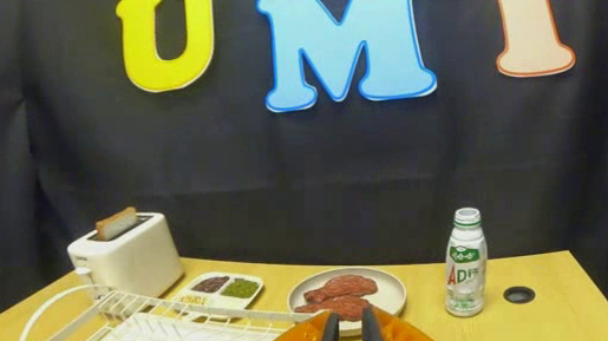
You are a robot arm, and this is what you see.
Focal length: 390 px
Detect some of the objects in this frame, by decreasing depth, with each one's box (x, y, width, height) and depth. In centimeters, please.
1. white divided food tray: [169, 271, 94, 50], 64.7 cm
2. white toaster: [67, 212, 116, 85], 63.2 cm
3. round white plate: [288, 267, 118, 69], 62.1 cm
4. white bottle: [445, 208, 43, 109], 51.0 cm

